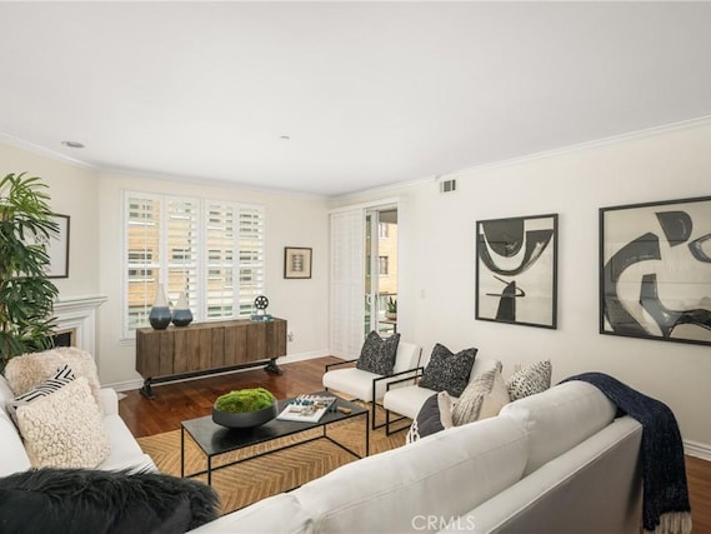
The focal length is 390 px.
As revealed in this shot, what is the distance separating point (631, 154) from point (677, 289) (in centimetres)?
112

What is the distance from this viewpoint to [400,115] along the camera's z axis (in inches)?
112

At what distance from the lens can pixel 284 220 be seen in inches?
226

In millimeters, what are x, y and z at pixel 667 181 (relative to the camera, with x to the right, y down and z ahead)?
(2398, -654, 3111)

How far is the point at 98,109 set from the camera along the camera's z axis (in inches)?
105

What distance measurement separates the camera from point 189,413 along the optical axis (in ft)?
12.2

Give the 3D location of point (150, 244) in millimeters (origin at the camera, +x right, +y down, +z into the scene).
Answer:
(-2439, -267, 4567)

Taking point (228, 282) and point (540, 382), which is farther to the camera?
point (228, 282)

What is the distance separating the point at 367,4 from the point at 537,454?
1877mm

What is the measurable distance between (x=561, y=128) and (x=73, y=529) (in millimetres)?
3591

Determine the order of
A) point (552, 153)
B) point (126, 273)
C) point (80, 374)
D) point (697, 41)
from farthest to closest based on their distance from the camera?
point (126, 273)
point (552, 153)
point (80, 374)
point (697, 41)

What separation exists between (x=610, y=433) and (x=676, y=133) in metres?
2.60

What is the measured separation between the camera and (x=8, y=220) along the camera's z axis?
8.28 feet

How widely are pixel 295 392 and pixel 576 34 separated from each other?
156 inches

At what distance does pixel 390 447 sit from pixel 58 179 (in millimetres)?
3973

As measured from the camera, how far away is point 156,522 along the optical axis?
83 cm

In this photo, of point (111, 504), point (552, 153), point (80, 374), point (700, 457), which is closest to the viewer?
point (111, 504)

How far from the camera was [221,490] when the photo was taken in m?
2.45

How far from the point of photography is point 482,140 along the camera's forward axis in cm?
343

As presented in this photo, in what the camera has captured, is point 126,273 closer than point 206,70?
No

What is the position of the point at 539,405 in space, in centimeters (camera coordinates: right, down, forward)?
(71, 54, 156)

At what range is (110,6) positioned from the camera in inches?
63.6

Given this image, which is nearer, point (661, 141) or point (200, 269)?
point (661, 141)
